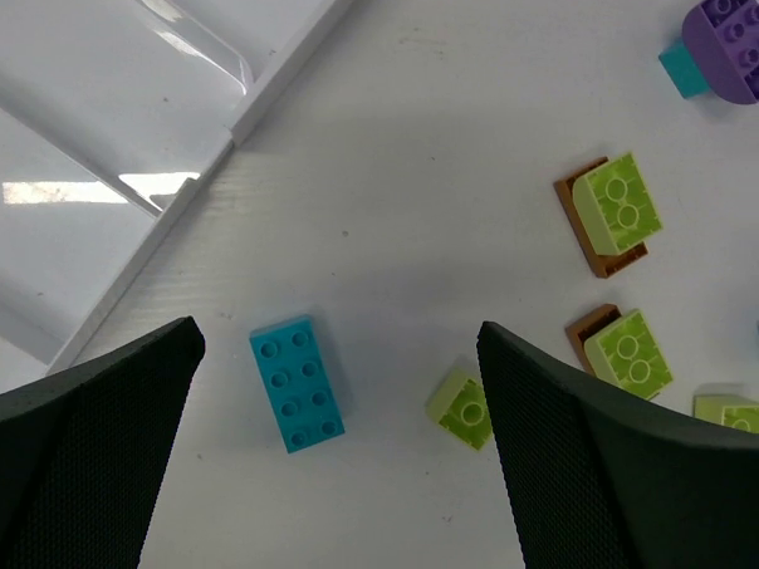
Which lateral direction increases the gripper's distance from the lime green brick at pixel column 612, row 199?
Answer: Left.
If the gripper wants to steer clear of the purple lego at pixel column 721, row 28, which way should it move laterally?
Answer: Left.
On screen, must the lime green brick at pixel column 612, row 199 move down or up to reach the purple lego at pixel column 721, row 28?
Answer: Up.
